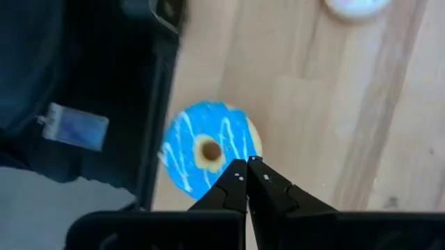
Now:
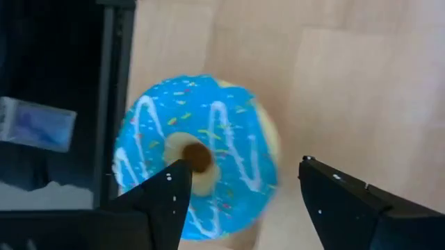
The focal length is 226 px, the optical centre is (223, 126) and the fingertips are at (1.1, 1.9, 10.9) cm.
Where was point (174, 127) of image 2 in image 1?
[200, 131]
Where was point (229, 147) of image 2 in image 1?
[231, 144]
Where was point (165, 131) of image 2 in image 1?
[195, 133]
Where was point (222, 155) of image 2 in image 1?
[227, 149]
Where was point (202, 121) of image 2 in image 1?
[217, 128]
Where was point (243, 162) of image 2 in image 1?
[239, 152]
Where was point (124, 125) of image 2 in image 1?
[170, 129]
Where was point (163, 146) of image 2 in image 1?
[193, 142]
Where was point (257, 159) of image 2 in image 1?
[246, 151]
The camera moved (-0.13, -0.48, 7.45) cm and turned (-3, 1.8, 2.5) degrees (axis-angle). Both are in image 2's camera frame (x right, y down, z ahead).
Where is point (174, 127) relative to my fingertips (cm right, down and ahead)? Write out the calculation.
In image 1: (200, 131)
Lens distortion: small
Corrected for the turn = (200, 131) rotated by (3, -1.8, -2.5) degrees = (193, 120)
Disparity in x = 193 − 174 = 19 px
Pixels from centre = 193 − 223 = -30 px
Depth = (focal length × move right − pixels from centre × move ahead) / disparity = (226 × (-0.13) − (-30) × 7.45) / 19 = (-29.38 − (-223.5)) / 19 = 194.12 / 19 = 10.2 cm
Right of the camera = (x − centre x) × depth / focal length = (174 − 223) × 10.2 / 226 = -2.2 cm
Down from the camera = (y − centre y) × depth / focal length = (127 − 126) × 10.2 / 226 = 0.0 cm
From the fingertips = (right, down, depth) − fingertips = (-2.2, 0.0, 10.2) − (1.1, 1.9, 10.9) = (-3.3, -1.9, -0.7) cm
Between the fingers? no
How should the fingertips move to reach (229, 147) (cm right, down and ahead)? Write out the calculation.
In image 1: (231, 144)
Lens distortion: small
Corrected for the turn = (231, 144) rotated by (3, -1.8, -2.5) degrees = (224, 132)
Disparity in y = 132 − 147 = -15 px
Pixels from centre = 132 − 126 = 6 px
Depth = (focal length × move down − pixels from centre × move ahead) / disparity = (226 × (-0.48) − 6 × 7.45) / (-15) = (-108.48 − 44.7) / (-15) = -153.18 / (-15) = 10.2 cm
Right of the camera = (x − centre x) × depth / focal length = (229 − 223) × 10.2 / 226 = 0.3 cm
Down from the camera = (y − centre y) × depth / focal length = (147 − 126) × 10.2 / 226 = 0.9 cm
From the fingertips = (right, down, depth) − fingertips = (0.3, 0.9, 10.2) − (1.1, 1.9, 10.9) = (-0.8, -1.0, -0.7) cm
Between the fingers? maybe
